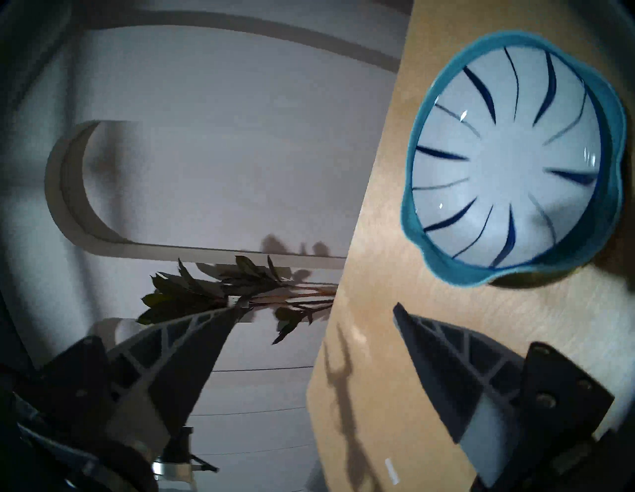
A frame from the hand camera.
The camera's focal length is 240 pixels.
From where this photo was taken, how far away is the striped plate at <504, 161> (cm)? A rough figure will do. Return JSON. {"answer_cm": 21}
